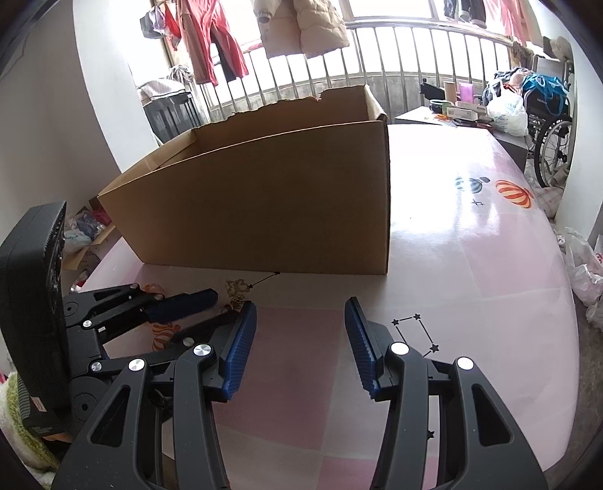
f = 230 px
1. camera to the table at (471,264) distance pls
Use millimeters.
147 mm.
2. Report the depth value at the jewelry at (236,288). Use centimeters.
19 cm.
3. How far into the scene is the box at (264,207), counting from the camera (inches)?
6 in.
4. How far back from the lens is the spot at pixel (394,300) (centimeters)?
15 cm.
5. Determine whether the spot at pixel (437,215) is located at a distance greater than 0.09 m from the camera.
Yes.
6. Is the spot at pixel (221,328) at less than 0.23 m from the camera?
Yes.
